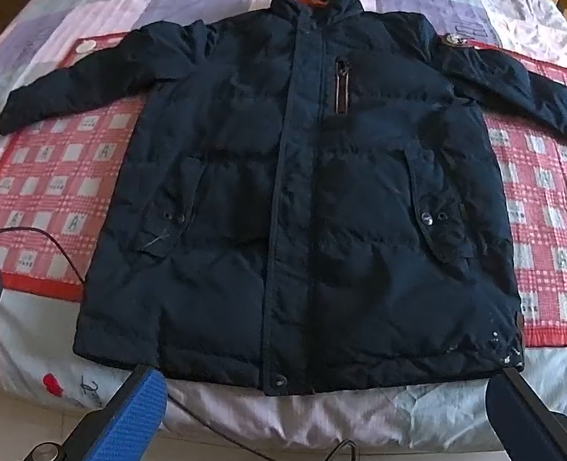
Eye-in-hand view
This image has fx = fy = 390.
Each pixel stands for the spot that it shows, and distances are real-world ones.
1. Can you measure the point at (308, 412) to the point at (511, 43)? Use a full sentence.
Measured point to point, the point at (308, 412) and the point at (511, 43) are 37.9 inches apart.
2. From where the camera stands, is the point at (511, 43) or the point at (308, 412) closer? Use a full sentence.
Of the point at (511, 43) and the point at (308, 412), the camera is closer to the point at (308, 412).
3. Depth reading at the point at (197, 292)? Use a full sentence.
In camera coordinates, the point at (197, 292) has a depth of 17.9 inches.
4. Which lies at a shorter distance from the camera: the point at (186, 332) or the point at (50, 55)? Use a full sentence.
The nearer to the camera, of the point at (186, 332) and the point at (50, 55), is the point at (186, 332).
